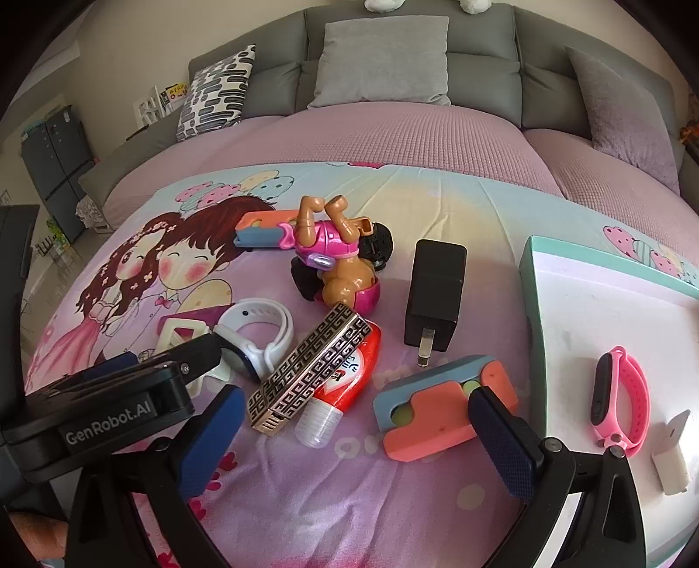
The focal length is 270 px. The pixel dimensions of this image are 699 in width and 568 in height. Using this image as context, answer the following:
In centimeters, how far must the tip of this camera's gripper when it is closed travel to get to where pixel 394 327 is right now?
4.9

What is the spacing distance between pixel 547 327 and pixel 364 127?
45.5cm

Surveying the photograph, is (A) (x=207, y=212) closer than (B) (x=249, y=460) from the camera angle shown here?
No

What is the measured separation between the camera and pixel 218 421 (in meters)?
0.082

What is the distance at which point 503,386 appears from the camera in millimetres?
113

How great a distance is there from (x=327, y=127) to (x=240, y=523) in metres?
0.585

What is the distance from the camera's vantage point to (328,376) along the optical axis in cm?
13.0

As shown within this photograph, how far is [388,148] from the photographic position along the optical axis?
353 mm

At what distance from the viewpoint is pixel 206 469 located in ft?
0.224

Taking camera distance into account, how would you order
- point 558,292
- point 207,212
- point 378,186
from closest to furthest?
point 558,292
point 378,186
point 207,212

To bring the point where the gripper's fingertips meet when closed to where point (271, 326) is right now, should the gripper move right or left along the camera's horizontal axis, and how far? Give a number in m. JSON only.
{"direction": "left", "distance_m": 0.058}

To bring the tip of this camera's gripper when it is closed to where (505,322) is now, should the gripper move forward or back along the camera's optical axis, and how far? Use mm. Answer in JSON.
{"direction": "forward", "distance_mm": 23}

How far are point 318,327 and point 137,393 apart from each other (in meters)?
0.092

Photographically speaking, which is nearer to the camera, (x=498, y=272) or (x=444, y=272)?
(x=444, y=272)

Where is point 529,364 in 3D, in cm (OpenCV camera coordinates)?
(10.4, 3.3, 13.3)

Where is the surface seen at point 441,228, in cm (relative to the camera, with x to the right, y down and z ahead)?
(7.3, -6.7, 21.0)

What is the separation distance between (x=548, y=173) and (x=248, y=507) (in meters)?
0.548

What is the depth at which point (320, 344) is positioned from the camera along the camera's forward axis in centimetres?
12.7

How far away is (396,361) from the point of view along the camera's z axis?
150 millimetres

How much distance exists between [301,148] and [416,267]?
1.259 ft

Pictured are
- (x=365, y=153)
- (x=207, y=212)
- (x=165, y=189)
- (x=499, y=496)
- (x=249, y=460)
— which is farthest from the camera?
(x=165, y=189)

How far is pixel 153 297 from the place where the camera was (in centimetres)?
21.3

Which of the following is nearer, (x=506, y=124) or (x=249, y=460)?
(x=249, y=460)

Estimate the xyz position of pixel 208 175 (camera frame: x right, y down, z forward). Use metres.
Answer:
(-0.263, -0.238, 0.388)

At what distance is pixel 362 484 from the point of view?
0.367 ft

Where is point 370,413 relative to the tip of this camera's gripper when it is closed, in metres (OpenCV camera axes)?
(0.008, 0.019, 0.006)

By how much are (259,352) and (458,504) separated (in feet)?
0.416
